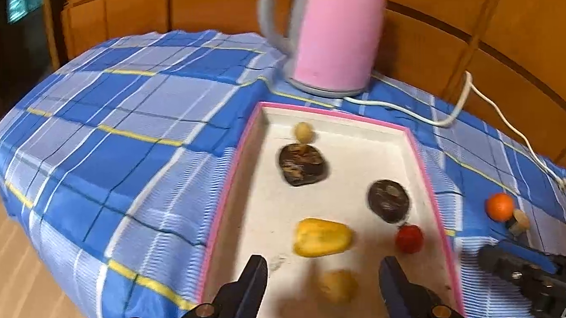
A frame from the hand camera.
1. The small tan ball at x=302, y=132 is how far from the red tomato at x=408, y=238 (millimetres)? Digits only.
158
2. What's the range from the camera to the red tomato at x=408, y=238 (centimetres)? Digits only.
20.8
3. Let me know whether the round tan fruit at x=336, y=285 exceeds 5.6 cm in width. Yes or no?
no
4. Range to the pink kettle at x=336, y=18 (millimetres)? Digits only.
283
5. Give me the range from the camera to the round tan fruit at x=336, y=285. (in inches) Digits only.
6.9
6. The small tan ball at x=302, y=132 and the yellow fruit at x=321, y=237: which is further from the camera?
small tan ball
